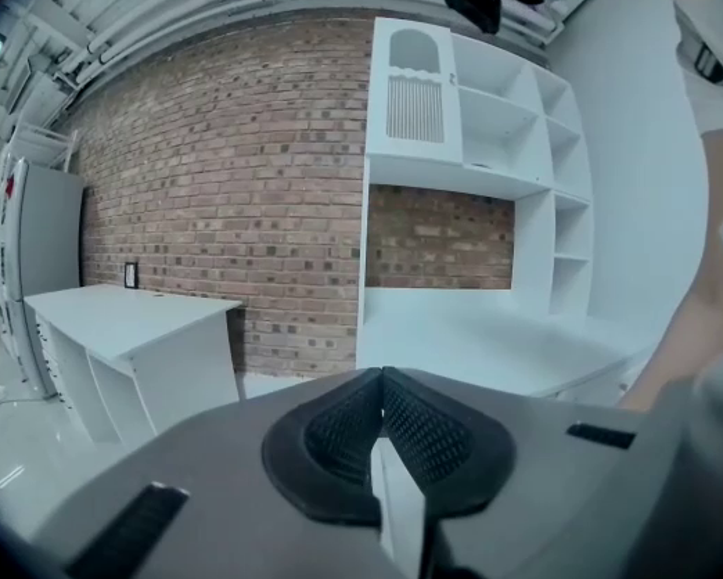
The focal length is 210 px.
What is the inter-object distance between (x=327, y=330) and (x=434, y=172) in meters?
0.80

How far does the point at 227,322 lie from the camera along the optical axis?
3.130 feet

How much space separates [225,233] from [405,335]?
3.003ft

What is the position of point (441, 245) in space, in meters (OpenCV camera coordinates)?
(0.364, -0.199, 0.897)

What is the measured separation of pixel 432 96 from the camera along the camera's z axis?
50.2cm

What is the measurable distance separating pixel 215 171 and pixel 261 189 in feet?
0.94

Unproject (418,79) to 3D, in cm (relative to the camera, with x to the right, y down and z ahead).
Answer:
(17.6, -69.8, 48.2)

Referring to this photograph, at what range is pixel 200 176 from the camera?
83.4cm

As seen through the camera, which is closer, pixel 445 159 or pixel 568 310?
pixel 445 159

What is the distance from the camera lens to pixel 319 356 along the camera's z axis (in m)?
0.99

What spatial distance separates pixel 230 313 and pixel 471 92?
1.39m

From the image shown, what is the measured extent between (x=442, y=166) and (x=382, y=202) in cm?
33.1

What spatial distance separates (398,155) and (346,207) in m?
0.38

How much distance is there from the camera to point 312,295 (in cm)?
93.8

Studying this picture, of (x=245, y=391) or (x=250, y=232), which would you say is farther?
(x=245, y=391)

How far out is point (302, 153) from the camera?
0.83 m

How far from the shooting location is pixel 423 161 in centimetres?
56.1

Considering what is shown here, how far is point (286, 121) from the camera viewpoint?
0.80m

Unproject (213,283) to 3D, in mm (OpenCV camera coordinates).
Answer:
(-722, -19, 925)

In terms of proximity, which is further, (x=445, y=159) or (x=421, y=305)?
(x=421, y=305)

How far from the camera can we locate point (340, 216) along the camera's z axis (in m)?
0.88
